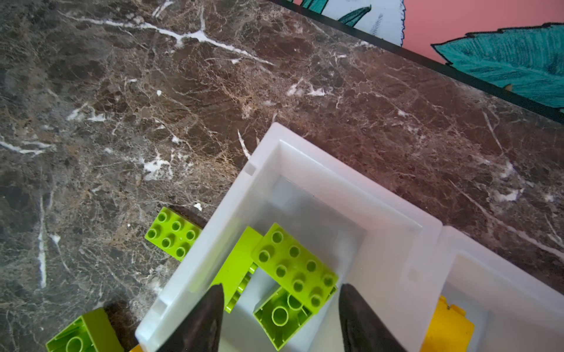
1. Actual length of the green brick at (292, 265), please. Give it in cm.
about 6.3 cm
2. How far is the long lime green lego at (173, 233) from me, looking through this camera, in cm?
about 18.4 cm
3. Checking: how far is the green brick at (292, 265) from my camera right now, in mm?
about 145 mm
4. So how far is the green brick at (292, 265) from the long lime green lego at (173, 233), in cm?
about 11.7 cm
